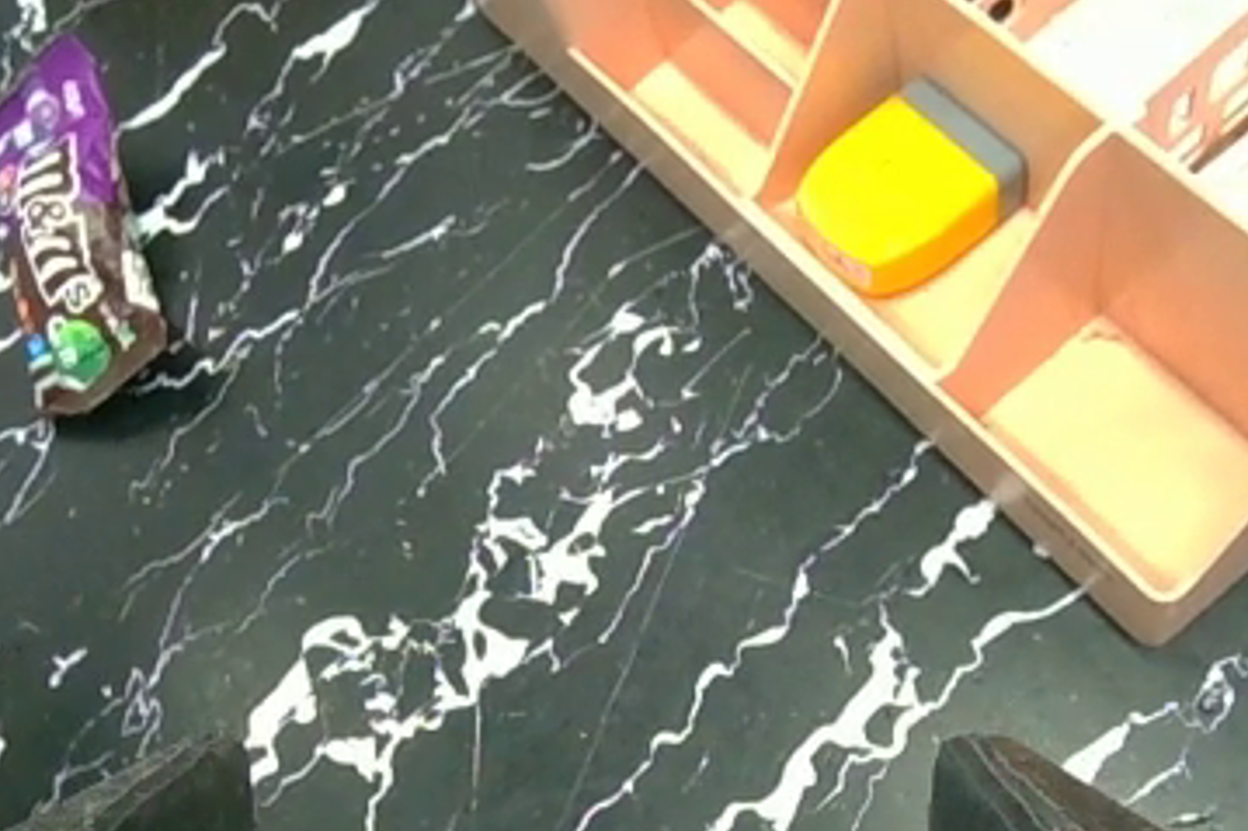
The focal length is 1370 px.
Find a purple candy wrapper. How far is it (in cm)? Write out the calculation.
Pixel: (88, 311)
Edge pixels: (5, 241), (126, 209)
Span in pixels = √((126 - 5)² + (241 - 209)²) = 125 px
Real span ≈ 4.2 cm
Distance from the camera = focal length · real span / span in pixels = 1370 · 4.2 / 125 = 46.0 cm
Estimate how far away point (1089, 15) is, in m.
0.407
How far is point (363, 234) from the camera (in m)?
0.469
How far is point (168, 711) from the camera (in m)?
0.435
